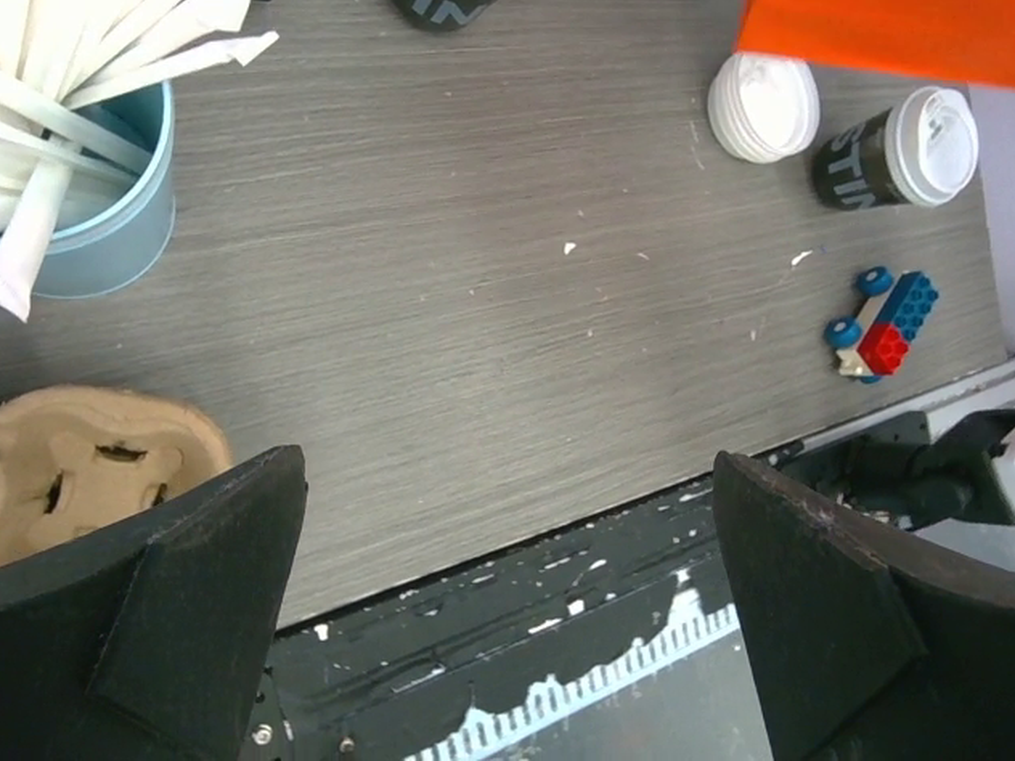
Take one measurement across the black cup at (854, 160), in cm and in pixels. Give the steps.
True span ≈ 6.7 cm
Edge pixels: (849, 127), (862, 208)
Apparent span = √((862 - 849)² + (208 - 127)²) = 82 px
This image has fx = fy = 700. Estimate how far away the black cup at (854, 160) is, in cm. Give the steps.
Depth = focal length × true span / apparent span = 700 × 6.7 / 82 = 57.2 cm
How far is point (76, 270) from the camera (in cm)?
28.7
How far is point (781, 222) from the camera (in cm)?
59.2
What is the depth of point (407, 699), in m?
0.44
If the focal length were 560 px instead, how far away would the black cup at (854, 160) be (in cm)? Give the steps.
Depth = focal length × true span / apparent span = 560 × 6.7 / 82 = 45.8 cm
